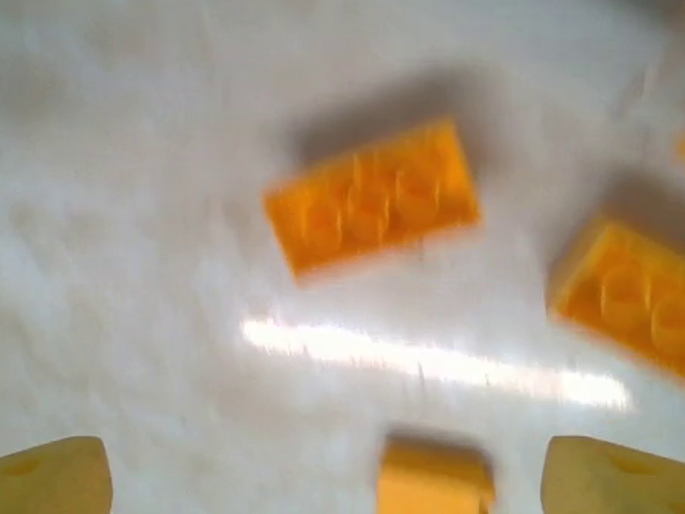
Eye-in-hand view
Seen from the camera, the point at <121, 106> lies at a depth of 0.214 metres.
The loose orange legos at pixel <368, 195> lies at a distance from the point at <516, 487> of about 0.131 metres.
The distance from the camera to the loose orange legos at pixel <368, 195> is 0.184 metres.
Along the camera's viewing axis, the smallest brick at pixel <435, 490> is 0.223 metres out.
